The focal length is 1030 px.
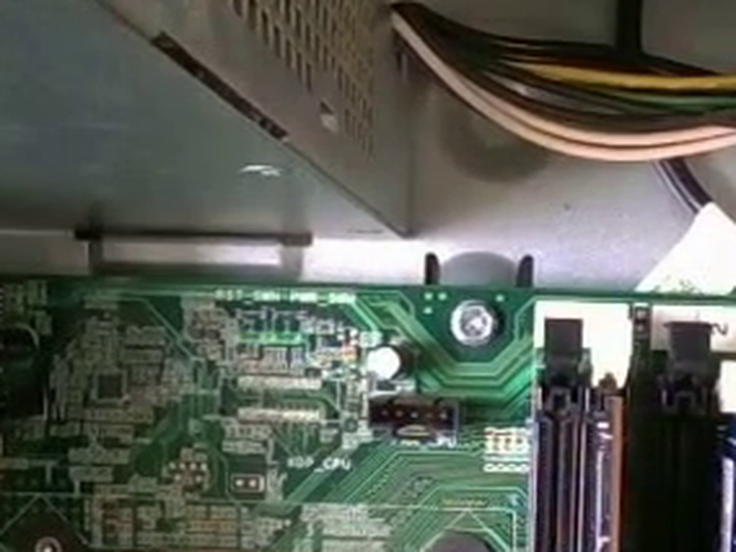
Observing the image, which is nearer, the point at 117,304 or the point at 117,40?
the point at 117,40

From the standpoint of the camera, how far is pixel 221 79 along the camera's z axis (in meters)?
0.085

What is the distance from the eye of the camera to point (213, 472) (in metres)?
0.188

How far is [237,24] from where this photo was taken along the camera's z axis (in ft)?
0.294

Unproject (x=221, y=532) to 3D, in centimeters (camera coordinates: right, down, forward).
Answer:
(-2.6, 4.7, 18.7)

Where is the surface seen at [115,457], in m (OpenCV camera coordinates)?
(-0.045, 0.033, 0.191)

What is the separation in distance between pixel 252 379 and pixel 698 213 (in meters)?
0.085

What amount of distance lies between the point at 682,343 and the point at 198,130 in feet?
0.288

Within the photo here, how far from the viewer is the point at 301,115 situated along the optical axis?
0.368ft

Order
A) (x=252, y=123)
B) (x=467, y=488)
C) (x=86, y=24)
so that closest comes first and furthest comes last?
1. (x=86, y=24)
2. (x=252, y=123)
3. (x=467, y=488)

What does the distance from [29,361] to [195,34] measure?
12.9 centimetres

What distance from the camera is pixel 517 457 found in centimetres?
17.8

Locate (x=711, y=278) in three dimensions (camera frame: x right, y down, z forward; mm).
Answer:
(61, 0, 177)

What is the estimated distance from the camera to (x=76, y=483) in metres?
0.192

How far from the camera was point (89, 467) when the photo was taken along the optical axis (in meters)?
0.192

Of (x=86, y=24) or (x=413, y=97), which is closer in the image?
(x=86, y=24)

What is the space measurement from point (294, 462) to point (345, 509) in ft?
0.041

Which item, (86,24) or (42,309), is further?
(42,309)

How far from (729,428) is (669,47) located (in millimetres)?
74

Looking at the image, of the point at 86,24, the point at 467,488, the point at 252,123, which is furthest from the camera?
the point at 467,488

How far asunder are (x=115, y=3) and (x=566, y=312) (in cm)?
11.5

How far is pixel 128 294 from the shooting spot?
0.193 metres

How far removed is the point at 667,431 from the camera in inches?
6.04
